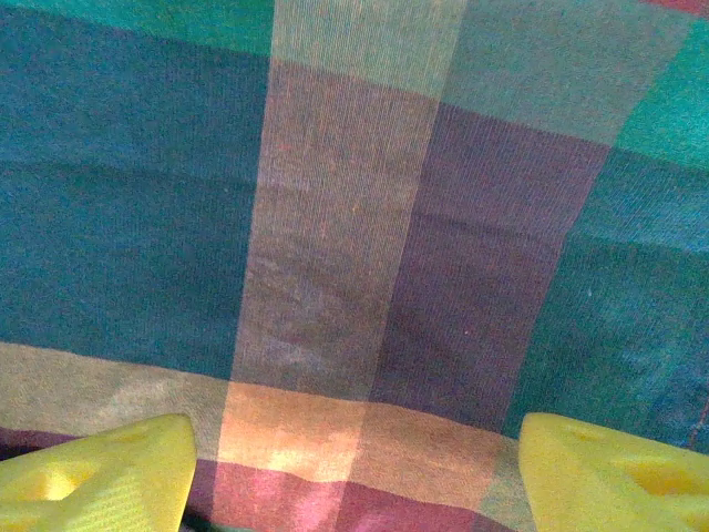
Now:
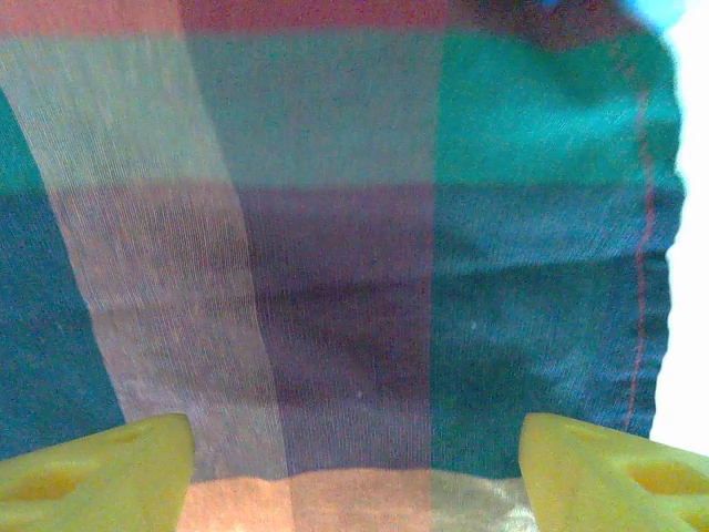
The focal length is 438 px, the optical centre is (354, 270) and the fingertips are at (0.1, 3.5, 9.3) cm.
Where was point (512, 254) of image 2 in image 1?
[646, 231]
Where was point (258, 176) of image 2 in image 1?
[467, 101]
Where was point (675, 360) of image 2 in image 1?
out of view
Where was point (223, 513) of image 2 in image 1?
[292, 424]
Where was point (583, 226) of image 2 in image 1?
out of view
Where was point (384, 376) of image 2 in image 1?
[492, 324]
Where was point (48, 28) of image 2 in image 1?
out of view
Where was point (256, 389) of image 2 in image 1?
[372, 303]
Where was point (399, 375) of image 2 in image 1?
[505, 327]
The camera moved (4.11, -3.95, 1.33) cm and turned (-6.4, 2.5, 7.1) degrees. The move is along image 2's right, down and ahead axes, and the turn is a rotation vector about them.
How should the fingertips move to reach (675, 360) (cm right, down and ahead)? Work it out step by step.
In image 1: out of view, so can't triangulate
Depth by eye ~ 15.4 cm
Right of the camera ~ 11.5 cm
Down from the camera ~ 3.2 cm
Offset = (right, down, depth) - fingertips = (11.5, 3.2, 15.4) - (0.1, 3.5, 9.3) = (11.4, -0.3, 6.1) cm
Between the fingers? no
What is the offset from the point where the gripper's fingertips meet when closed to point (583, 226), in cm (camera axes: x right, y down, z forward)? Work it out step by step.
In image 1: out of view, so can't triangulate
Depth by eye ~ 12.5 cm
Right of the camera = (x - centre x) * depth / focal length = (583 - 354) * 12.5 / 438 = 6.5 cm
Down from the camera = (y - centre y) * depth / focal length = (226 - 270) * 12.5 / 438 = -1.3 cm
Offset = (right, down, depth) - fingertips = (6.5, -1.3, 12.5) - (0.1, 3.5, 9.3) = (6.4, -4.8, 3.2) cm
Between the fingers? no
